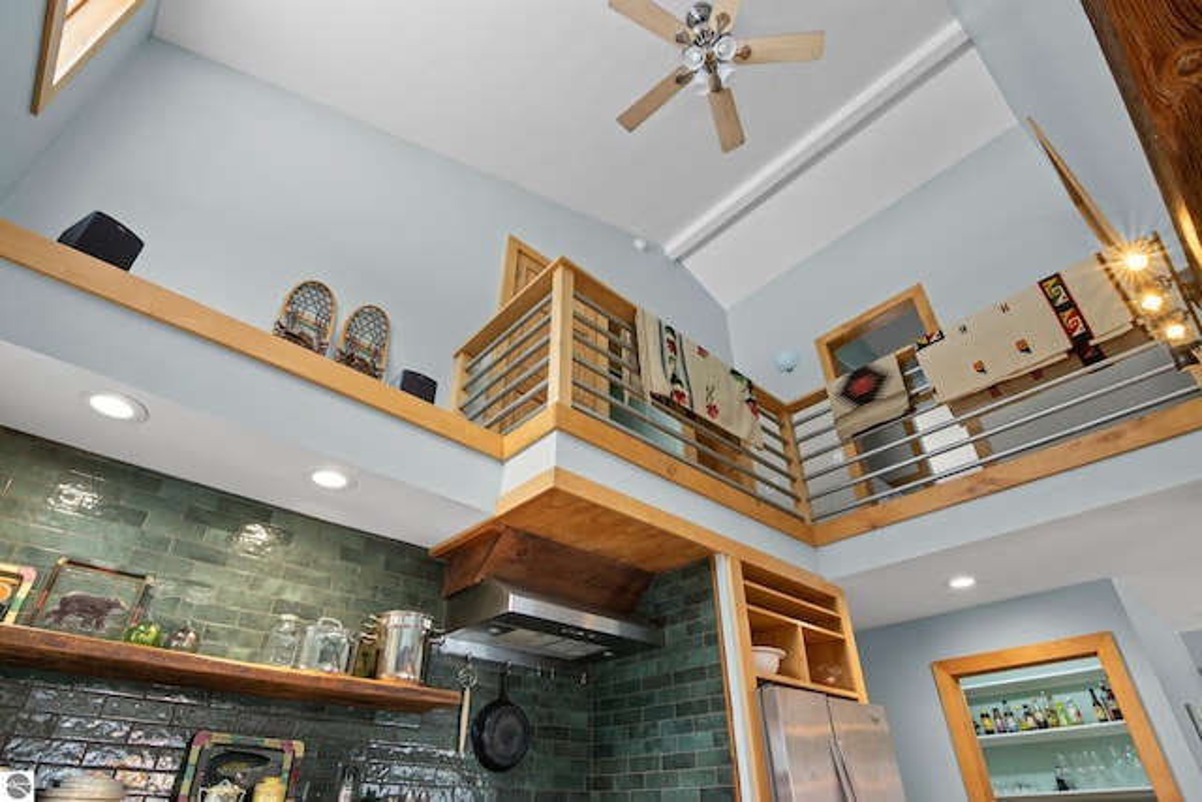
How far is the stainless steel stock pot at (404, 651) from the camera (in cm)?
282.8
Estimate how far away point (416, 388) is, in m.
3.44
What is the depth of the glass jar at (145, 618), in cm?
230.3
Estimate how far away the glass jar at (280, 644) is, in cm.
266.8
